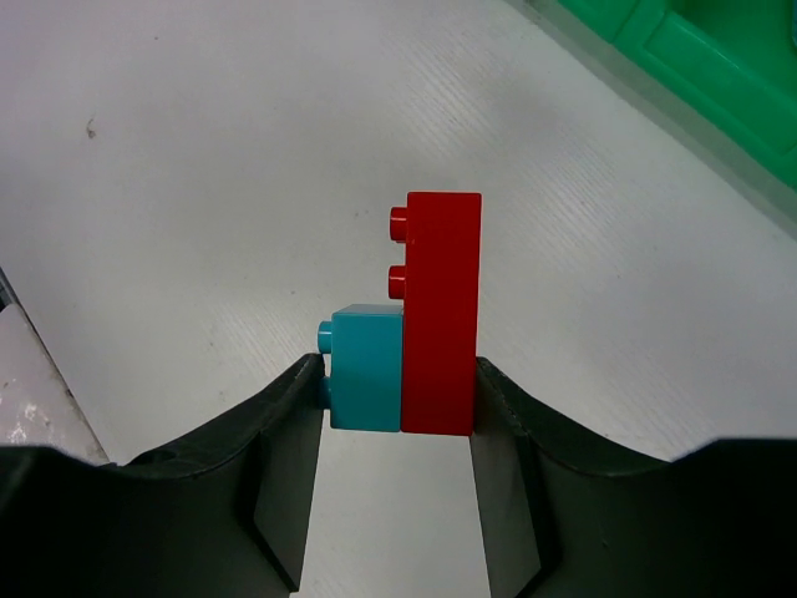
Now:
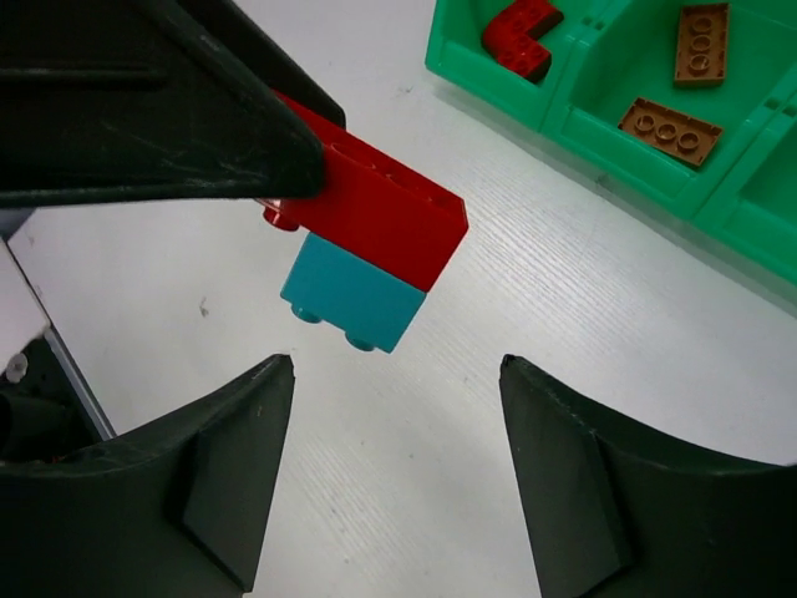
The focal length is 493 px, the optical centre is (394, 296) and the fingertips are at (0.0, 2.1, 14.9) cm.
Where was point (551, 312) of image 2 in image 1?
[455, 148]
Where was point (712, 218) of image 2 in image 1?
[636, 35]
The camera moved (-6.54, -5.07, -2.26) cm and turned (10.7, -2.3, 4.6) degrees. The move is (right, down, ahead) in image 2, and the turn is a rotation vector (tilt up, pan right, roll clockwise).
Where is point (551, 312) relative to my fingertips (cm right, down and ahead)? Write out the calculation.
Same point in image 1: (455, 148)
Lens distortion: small
Without the rotation = (455, 148) rotated by (-10.7, 2.3, -4.6) degrees = (464, 239)
Disparity in x = 464 - 551 = -87 px
Pixels from centre = 464 - 394 = 70 px
Depth = (focal length * move right - pixels from centre * move ahead) / disparity = (493 * (-6.54) - 70 * (-2.26)) / (-87) = (-3224.22 - (-158.2)) / (-87) = -3066.02 / (-87) = 35.2 cm
Right of the camera = (x - centre x) * depth / focal length = (551 - 394) * 35.2 / 493 = 11.2 cm
Down from the camera = (y - centre y) * depth / focal length = (312 - 296) * 35.2 / 493 = 1.1 cm
From the fingertips = (right, down, depth) - fingertips = (11.2, 1.1, 35.2) - (0.0, 2.1, 14.9) = (11.2, -1.0, 20.3) cm
Would closing now pinch that exact spot? no
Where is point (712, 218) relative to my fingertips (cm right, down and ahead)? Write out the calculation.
Same point in image 1: (636, 35)
Lens distortion: small
Without the rotation = (636, 35) rotated by (-10.7, 2.3, -4.6) degrees = (624, 122)
Disparity in y = 122 - 218 = -96 px
Pixels from centre = 122 - 296 = -174 px
Depth = (focal length * move down - pixels from centre * move ahead) / disparity = (493 * (-5.07) - (-174) * (-2.26)) / (-96) = (-2499.51 - 393.24) / (-96) = -2892.75 / (-96) = 30.1 cm
Right of the camera ≈ 19.8 cm
Down from the camera ≈ -4.9 cm
From the fingertips = (right, down, depth) - fingertips = (19.8, -4.9, 30.1) - (0.0, 2.1, 14.9) = (19.8, -7.0, 15.2) cm
Would closing now pinch that exact spot? no
